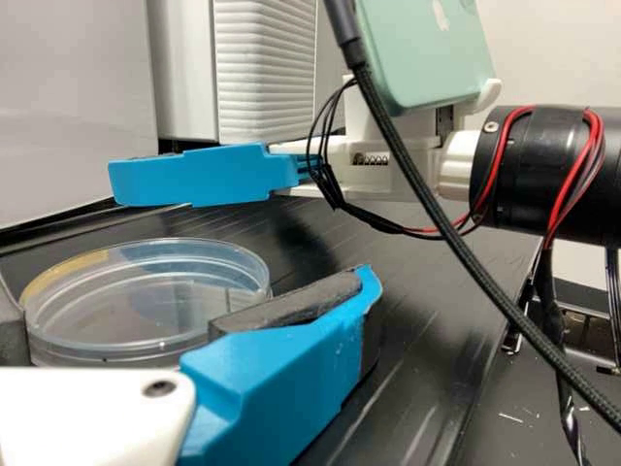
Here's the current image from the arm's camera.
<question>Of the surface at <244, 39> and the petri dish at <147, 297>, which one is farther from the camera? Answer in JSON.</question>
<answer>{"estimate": "surface at <244, 39>"}</answer>
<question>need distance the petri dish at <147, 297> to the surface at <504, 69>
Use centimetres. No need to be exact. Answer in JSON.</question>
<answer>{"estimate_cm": 58}</answer>
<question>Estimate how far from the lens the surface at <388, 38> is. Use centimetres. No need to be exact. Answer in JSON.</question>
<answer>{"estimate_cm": 15}</answer>
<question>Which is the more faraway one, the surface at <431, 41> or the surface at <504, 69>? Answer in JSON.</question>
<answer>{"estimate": "surface at <504, 69>"}</answer>
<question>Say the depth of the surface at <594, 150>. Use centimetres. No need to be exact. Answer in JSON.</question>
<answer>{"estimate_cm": 16}</answer>
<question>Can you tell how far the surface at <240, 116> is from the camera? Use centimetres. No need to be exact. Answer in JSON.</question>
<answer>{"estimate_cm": 39}</answer>
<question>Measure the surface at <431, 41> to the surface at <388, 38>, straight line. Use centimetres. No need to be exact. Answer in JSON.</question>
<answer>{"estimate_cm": 4}</answer>
